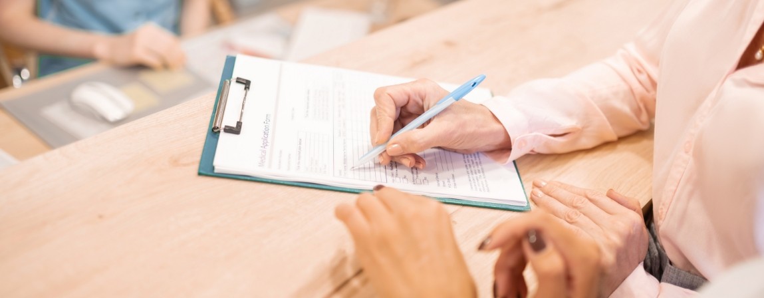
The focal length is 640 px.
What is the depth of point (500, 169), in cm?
61.0
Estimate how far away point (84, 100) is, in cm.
79.0
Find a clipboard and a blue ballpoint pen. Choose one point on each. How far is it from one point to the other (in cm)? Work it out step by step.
Clipboard: at (216, 136), depth ≈ 55.9 cm
Blue ballpoint pen: at (425, 116), depth ≈ 56.7 cm
Gap in the image plane ≈ 18.5 cm
Depth gap = 56.7 - 55.9 = 0.8 cm
Straight-line distance = sqrt(gap in the image plane^2 + depth gap^2) = sqrt(18.5^2 + 0.8^2) = 18.5 cm
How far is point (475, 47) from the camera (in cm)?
77.6
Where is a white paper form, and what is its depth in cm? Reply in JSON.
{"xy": [338, 136], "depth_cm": 58.9}
